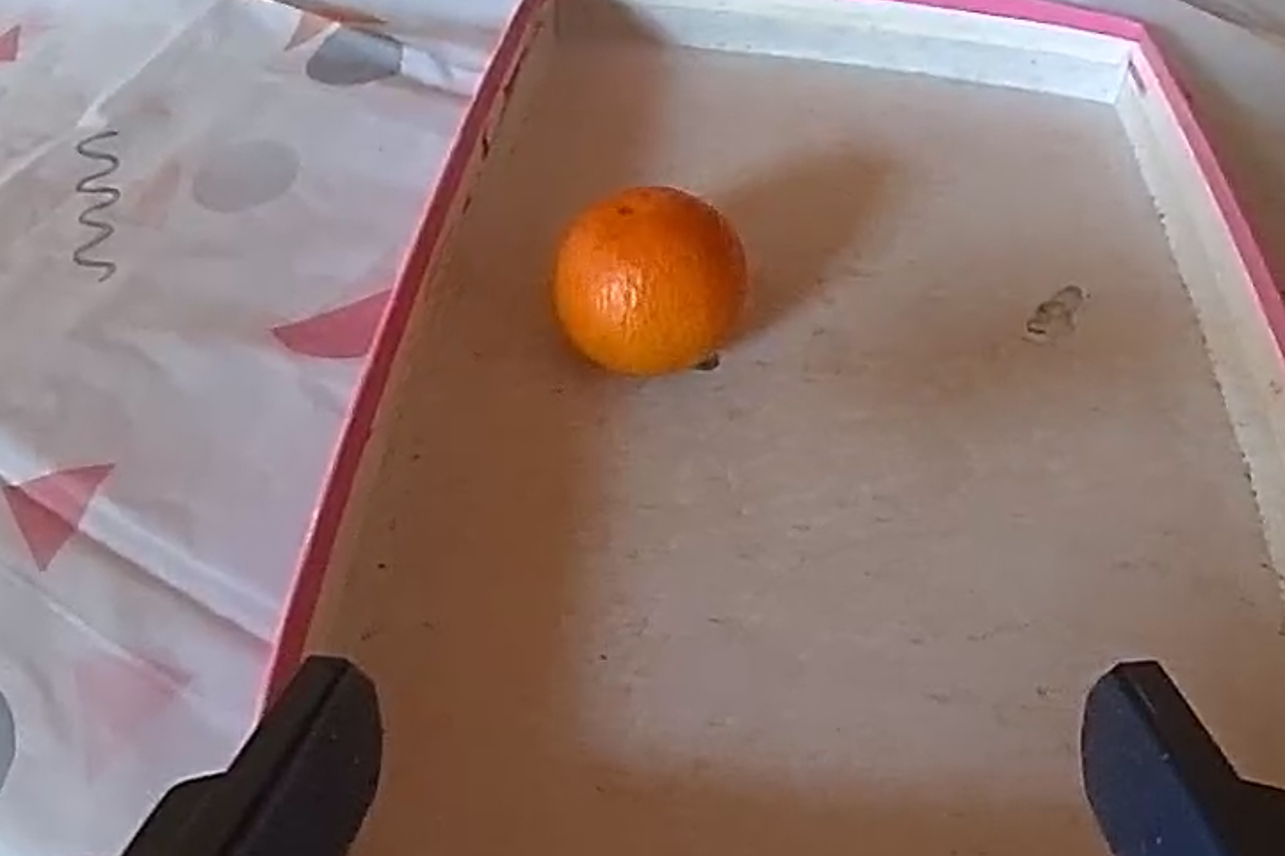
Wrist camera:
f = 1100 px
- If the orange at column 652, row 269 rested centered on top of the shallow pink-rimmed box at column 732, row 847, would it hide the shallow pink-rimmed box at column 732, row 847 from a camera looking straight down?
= no
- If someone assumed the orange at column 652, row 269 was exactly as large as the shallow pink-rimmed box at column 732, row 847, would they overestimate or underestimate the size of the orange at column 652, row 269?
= overestimate
